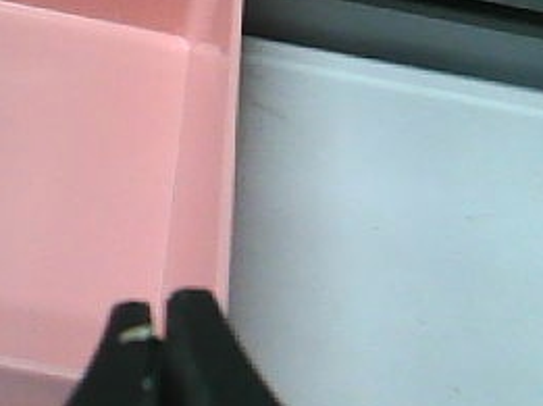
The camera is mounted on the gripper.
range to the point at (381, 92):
23.0 inches
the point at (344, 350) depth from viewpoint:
17.5 inches
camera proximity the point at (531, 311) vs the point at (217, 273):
the point at (217, 273)
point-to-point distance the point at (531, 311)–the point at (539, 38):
7.1 inches
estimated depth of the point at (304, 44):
23.6 inches
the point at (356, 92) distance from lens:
22.8 inches
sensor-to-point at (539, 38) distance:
23.5 inches
